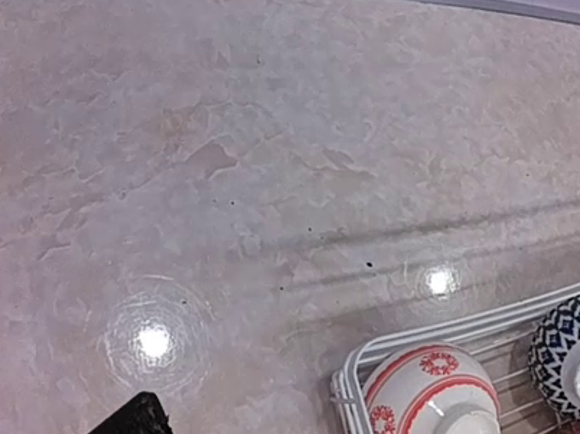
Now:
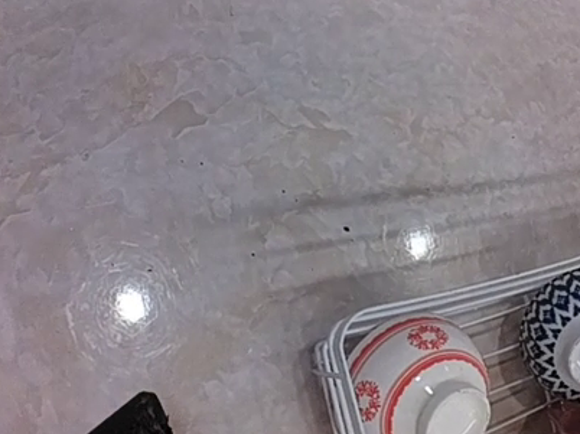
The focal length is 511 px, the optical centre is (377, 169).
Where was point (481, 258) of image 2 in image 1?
[497, 290]
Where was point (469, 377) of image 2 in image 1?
[479, 400]
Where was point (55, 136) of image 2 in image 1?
[93, 175]
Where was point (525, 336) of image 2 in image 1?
[534, 360]
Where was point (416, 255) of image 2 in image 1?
[435, 289]
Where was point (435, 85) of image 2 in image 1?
[451, 127]
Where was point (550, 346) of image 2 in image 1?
[557, 369]
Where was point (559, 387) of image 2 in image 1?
[567, 408]
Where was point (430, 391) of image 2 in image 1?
[442, 414]
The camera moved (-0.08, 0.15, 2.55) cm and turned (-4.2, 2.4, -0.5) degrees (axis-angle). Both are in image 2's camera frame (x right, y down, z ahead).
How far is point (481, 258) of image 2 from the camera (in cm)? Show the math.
Match in image 1: (497, 290)
Lens distortion: small
Without the rotation = (497, 290) rotated by (4.2, -2.4, 0.5) degrees = (472, 251)
Disparity in x = 472 - 481 = -9 px, too small to triangulate
Estimated depth ≈ 44.2 cm
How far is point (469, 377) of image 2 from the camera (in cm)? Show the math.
Match in image 1: (479, 400)
Lens distortion: too large to triangulate
Estimated depth ≈ 29.6 cm
